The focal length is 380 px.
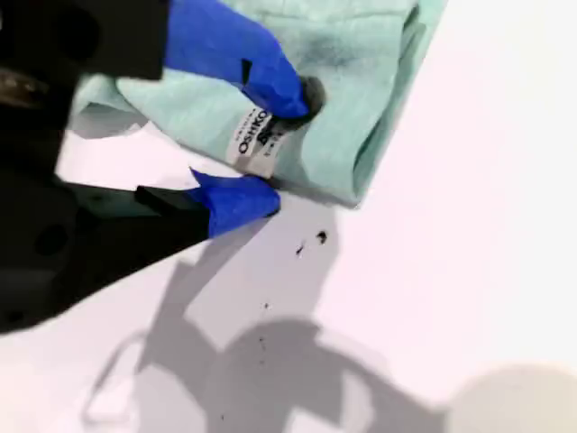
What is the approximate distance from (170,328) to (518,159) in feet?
0.355

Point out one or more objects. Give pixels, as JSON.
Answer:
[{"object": "tshirt", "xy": [361, 108]}, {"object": "white label", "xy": [253, 143]}]

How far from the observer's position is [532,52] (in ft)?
0.308

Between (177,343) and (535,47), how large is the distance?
0.129 metres

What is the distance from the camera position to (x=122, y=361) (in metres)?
0.125

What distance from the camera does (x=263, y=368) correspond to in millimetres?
102

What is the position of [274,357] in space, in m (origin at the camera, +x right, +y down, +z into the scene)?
(-0.009, 0.042, 0.101)

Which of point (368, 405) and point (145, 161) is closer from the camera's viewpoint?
point (368, 405)

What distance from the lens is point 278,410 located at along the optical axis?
0.314 ft

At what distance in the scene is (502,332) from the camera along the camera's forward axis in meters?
0.080

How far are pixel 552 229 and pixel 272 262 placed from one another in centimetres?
6.8

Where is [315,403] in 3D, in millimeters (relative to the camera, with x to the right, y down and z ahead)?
(2, 50, 92)

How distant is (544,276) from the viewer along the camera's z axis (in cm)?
8.0

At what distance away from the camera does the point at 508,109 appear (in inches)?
3.66

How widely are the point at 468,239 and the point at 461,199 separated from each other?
1.0cm

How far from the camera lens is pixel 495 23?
100 mm

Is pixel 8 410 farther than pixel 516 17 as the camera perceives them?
Yes
